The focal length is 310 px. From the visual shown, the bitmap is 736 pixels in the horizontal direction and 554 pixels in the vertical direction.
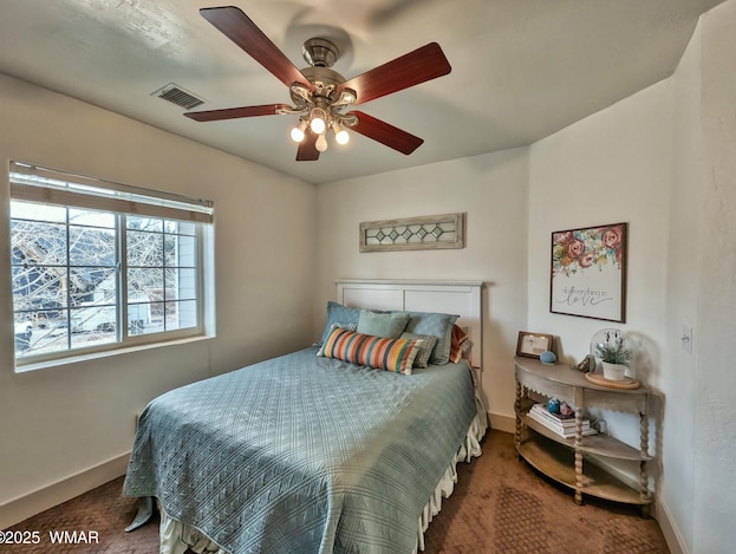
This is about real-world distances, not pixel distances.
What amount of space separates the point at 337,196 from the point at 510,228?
1895 millimetres

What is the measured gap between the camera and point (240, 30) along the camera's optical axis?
1000mm

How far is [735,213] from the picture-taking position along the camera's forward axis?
3.98 ft

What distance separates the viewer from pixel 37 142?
1.77 meters

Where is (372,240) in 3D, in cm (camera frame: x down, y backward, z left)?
(-40, -331, -5)

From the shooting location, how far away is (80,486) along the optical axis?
1.91 meters

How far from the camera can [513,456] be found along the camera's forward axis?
7.48 feet

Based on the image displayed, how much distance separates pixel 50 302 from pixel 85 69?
4.48ft

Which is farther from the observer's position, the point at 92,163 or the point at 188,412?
the point at 92,163

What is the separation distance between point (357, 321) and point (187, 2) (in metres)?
2.26

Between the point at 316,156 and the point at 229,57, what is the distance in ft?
2.09

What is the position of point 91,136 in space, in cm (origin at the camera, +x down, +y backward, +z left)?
(-89, -196, 175)

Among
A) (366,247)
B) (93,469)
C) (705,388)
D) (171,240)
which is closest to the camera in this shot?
(705,388)

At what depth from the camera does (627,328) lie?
1.87m

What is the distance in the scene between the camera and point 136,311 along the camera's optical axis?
228 cm

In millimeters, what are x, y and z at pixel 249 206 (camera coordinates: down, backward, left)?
(-672, -2918, 1119)

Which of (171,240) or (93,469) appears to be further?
(171,240)

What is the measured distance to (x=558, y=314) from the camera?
2285 millimetres

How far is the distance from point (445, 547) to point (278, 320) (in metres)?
2.34

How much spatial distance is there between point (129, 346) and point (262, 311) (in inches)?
42.8

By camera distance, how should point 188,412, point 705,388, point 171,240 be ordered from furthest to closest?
1. point 171,240
2. point 188,412
3. point 705,388

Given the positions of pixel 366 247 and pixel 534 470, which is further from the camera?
pixel 366 247

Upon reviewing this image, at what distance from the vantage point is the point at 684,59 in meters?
1.47
